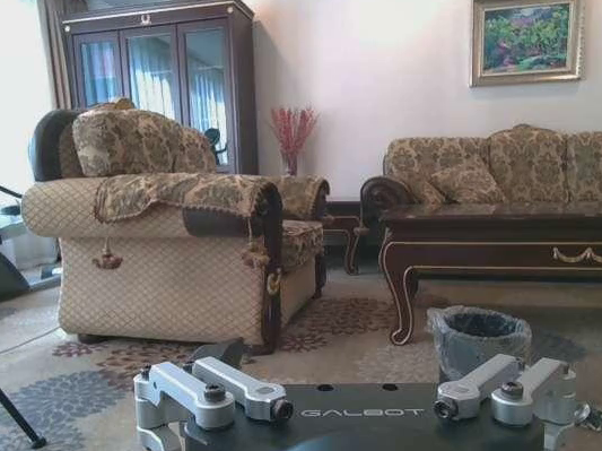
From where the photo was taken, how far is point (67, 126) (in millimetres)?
1792

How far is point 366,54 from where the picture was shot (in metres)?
3.664

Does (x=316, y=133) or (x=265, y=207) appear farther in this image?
(x=316, y=133)

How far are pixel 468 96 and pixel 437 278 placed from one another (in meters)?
1.664

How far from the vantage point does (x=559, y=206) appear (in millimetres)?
1858

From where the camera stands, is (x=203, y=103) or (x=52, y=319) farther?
(x=203, y=103)

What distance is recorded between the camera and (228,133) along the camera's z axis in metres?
3.612

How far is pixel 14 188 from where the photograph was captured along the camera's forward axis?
343.8cm

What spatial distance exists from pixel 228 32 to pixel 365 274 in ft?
6.971

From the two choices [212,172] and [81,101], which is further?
[81,101]

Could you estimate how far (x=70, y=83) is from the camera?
395.3cm

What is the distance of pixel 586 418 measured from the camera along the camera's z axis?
1073 millimetres

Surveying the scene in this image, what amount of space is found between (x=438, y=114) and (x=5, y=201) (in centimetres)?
330.2

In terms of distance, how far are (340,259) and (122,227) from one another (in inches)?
89.06

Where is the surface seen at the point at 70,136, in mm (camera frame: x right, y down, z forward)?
(-899, -347, 1801)

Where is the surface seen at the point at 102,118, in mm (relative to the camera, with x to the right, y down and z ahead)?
(-752, -406, 1746)

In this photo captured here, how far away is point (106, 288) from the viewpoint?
1.783 m

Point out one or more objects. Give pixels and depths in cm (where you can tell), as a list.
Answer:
- ball [591,419]: 106.9 cm
- table [526,239]: 155.6 cm
- bin [480,340]
